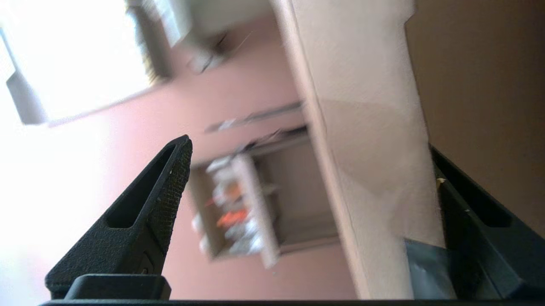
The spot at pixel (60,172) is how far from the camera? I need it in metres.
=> 1.61 metres.
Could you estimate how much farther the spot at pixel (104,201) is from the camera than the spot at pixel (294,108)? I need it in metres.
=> 0.21 metres.
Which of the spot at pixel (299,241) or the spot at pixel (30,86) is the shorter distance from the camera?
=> The spot at pixel (299,241).
